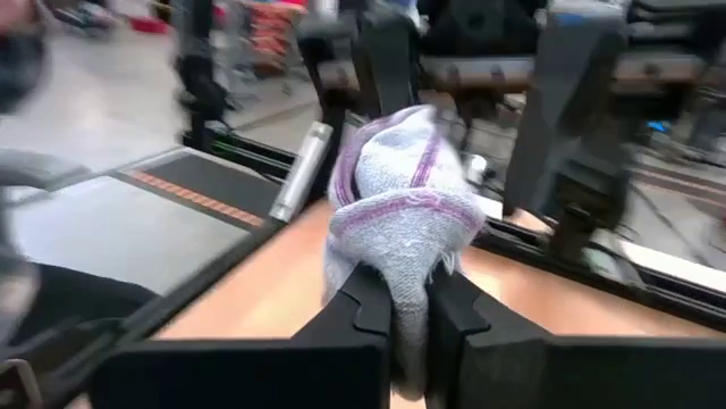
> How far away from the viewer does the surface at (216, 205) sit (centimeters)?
about 204.2 centimeters
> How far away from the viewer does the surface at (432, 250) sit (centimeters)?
about 8.5 centimeters
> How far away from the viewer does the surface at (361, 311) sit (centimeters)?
about 6.5 centimeters
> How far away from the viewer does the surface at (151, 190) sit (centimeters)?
about 206.6 centimeters
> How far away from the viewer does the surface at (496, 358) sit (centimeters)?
about 4.8 centimeters
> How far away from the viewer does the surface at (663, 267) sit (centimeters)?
about 54.5 centimeters
